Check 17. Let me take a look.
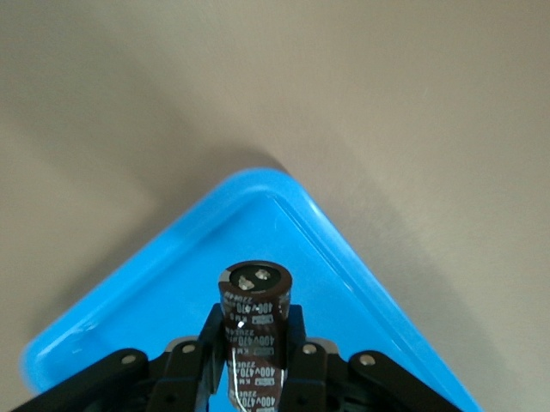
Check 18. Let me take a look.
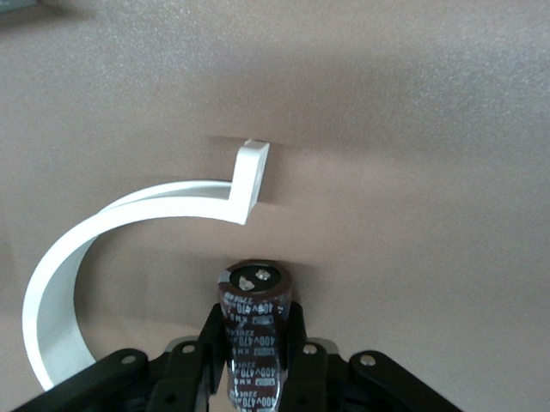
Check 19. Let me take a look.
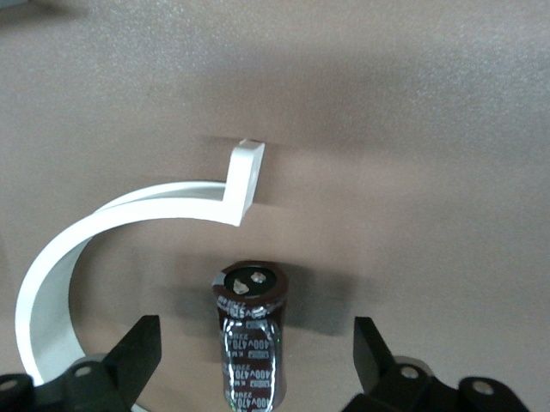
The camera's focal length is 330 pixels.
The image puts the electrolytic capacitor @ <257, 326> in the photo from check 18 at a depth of 12.5 cm.
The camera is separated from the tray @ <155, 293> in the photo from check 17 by 26.3 cm.
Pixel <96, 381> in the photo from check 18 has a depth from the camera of 9.9 cm.
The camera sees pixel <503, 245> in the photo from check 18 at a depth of 13.7 cm.
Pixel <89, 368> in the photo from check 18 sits 10.5 cm from the camera.
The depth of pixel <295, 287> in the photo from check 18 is 15.2 cm.
